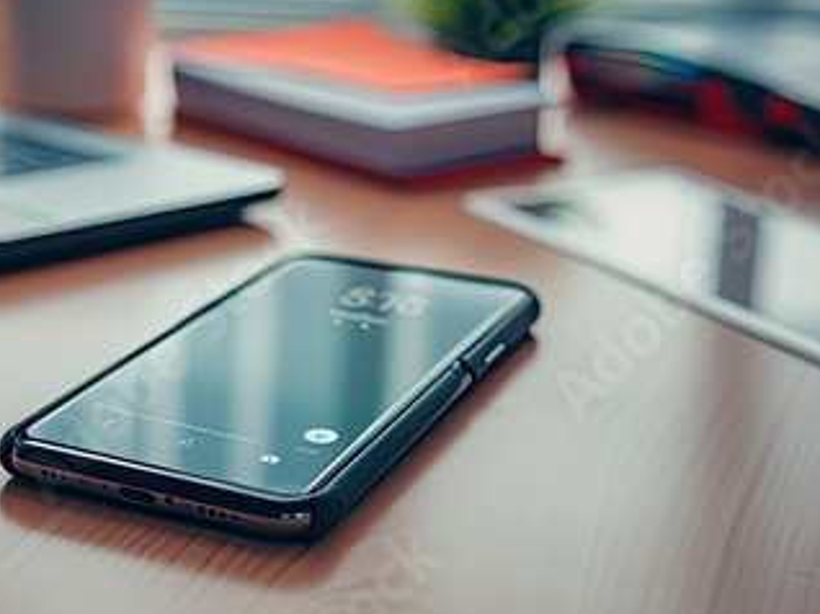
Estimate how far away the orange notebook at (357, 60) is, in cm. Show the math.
Edges: (178, 47), (535, 74)
True size ≈ 25.5 cm
Size in pixels = √((535 − 178)² + (74 − 47)²) = 358 px
Focal length ≈ 1490 px
Depth = focal length × true size / size in pixels = 1490 × 25.5 / 358 = 106.1 cm
